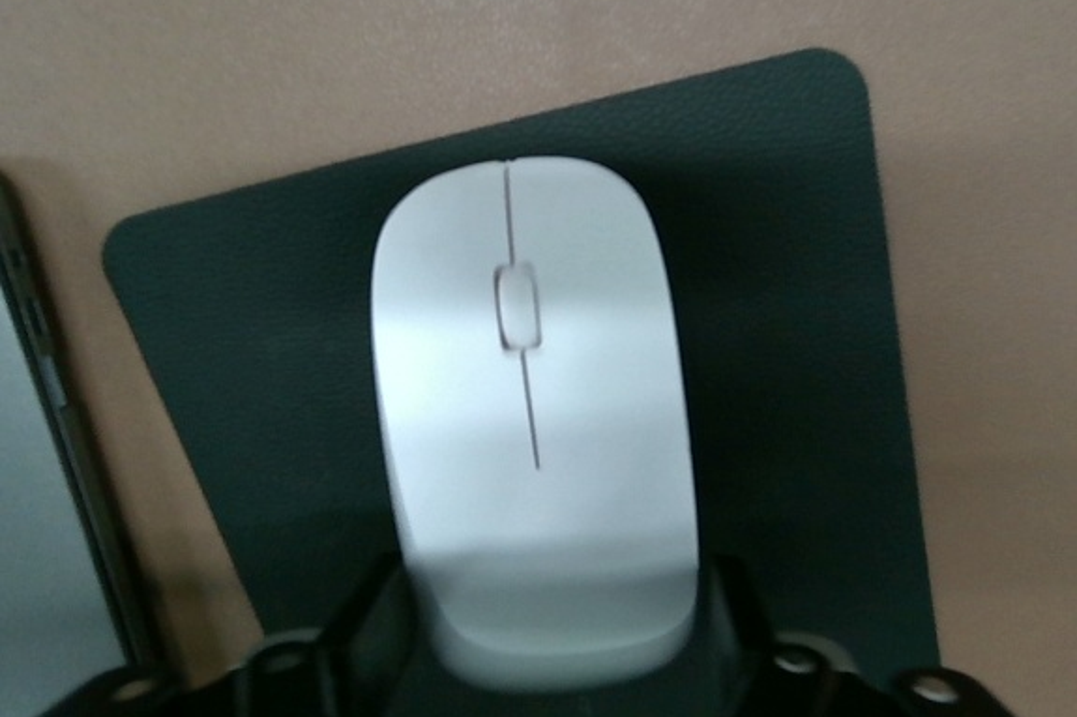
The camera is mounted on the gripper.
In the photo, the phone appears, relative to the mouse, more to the left.
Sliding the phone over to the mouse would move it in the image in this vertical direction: up.
